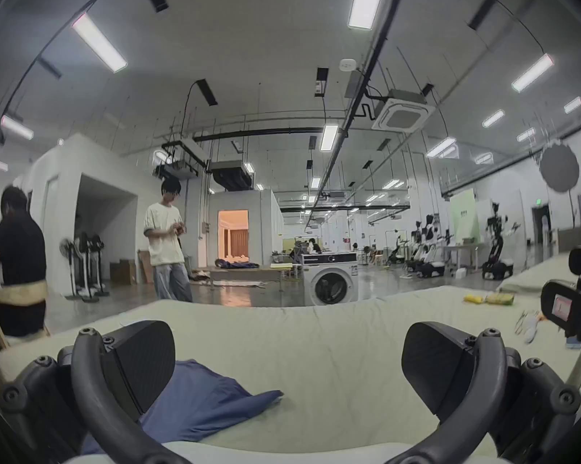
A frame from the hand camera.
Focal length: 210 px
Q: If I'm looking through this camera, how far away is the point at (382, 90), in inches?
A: 180.2 in
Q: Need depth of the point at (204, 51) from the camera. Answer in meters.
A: 3.229 m
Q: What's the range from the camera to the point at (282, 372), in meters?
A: 0.477 m
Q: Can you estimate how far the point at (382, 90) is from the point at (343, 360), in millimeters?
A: 6507 mm
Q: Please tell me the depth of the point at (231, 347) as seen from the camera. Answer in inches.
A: 24.3 in
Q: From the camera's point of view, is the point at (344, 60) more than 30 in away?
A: Yes
